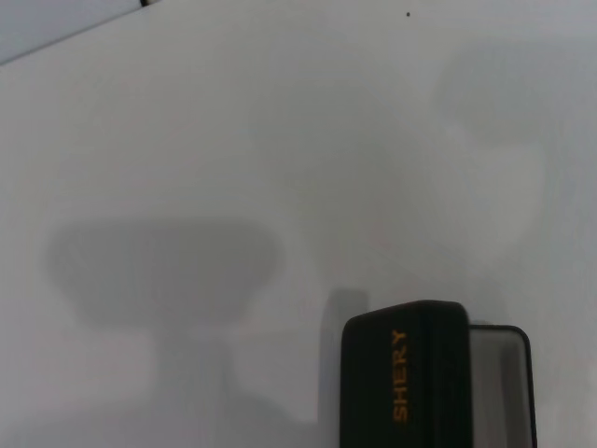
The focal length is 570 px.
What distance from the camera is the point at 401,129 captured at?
0.956 feet

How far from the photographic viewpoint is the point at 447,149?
0.943 feet

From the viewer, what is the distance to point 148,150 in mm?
292

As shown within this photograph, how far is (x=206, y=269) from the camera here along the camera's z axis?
273 millimetres

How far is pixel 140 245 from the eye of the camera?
0.277 meters

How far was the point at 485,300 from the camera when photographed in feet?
0.868

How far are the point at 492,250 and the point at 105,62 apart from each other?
0.222m

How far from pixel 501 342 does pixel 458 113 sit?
0.117 m

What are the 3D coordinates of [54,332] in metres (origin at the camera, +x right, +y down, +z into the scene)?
(-0.110, 0.049, 0.266)

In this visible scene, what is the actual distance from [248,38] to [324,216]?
0.109m

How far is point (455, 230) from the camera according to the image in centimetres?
27.5

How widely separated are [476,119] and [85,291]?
21.1 centimetres

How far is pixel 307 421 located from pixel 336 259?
0.075 meters

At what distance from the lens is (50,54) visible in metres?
0.309

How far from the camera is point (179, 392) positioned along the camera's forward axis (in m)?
0.257

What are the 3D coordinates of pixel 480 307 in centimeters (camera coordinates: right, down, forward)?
(8.7, 3.7, 26.4)

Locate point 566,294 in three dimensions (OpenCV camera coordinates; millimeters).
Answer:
(127, 31, 265)

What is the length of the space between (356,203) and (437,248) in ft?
0.145
